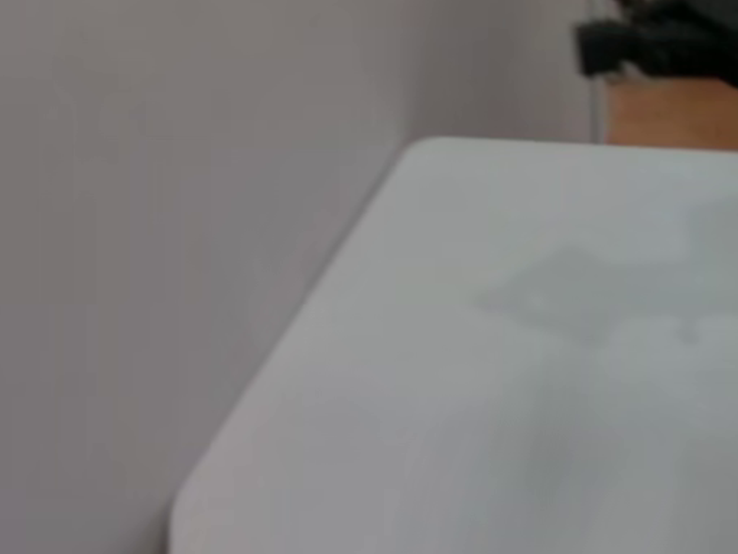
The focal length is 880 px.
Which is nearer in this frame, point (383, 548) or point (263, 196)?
point (383, 548)

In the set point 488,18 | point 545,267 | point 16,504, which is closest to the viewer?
point 16,504

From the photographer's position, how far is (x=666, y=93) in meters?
2.157

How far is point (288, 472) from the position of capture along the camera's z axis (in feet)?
1.601

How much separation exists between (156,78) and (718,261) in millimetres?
355

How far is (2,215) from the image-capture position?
0.361 m

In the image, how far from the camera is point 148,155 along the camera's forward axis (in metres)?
0.435

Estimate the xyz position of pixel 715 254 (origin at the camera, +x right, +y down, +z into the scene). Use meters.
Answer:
(0.220, -0.014, 0.559)

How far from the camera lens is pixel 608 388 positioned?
0.491m

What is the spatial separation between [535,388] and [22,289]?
277 mm

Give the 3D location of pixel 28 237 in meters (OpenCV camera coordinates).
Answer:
(-0.142, -0.017, 0.374)

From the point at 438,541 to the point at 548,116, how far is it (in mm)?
780

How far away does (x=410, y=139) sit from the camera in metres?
0.725

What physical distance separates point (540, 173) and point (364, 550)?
33.9cm

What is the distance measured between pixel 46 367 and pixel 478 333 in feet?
0.849

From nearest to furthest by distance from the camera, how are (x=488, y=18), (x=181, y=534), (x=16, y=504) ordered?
(x=16, y=504)
(x=181, y=534)
(x=488, y=18)

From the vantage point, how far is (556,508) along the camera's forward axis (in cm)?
43.7

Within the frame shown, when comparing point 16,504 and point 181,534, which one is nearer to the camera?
point 16,504

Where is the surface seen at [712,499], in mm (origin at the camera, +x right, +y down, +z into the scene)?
(166, 108, 425)

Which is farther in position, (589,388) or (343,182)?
(343,182)

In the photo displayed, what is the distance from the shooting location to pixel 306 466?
0.489 meters

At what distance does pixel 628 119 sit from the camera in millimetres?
2100

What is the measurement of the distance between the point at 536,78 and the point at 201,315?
2.215 ft
